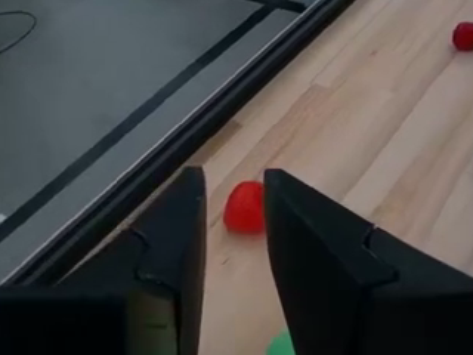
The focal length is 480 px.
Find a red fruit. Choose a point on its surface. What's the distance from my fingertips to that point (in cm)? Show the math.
Where the fingertips would meet: at (235, 194), depth ≈ 11.0 cm
Red fruit: at (244, 219), depth ≈ 34.3 cm
Forward = object depth - fingertip depth = 34.3 - 11.0 = 23.3 cm
Right of the fingertips ≈ 2.8 cm
Down from the fingertips ≈ 5.9 cm
Distance = sqrt(forward^2 + right^2 + down^2) = sqrt(23.3^2 + 2.8^2 + 5.9^2) = 24.2 cm
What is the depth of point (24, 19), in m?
2.815
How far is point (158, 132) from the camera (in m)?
1.777
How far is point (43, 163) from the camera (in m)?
1.812
